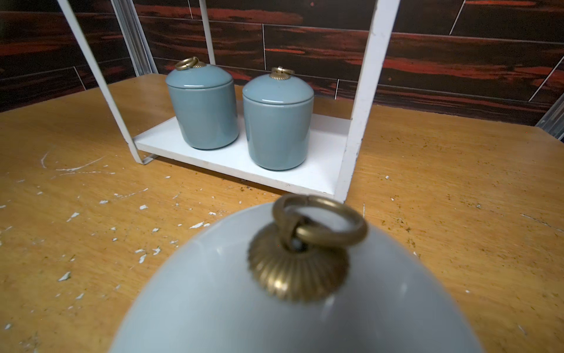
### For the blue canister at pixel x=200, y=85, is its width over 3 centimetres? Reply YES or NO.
YES.

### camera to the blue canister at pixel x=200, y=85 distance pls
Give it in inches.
Around 8.6 inches.

